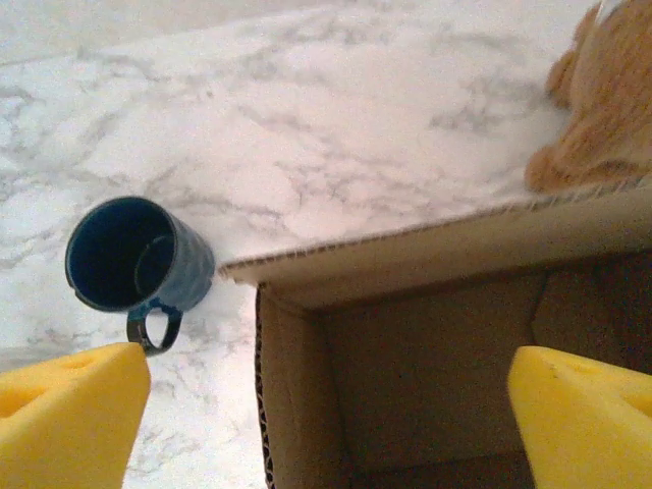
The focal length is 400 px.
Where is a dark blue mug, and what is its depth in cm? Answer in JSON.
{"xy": [138, 256], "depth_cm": 37.5}
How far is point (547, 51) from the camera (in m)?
0.389
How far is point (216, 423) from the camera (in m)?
0.338
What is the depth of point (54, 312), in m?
0.382
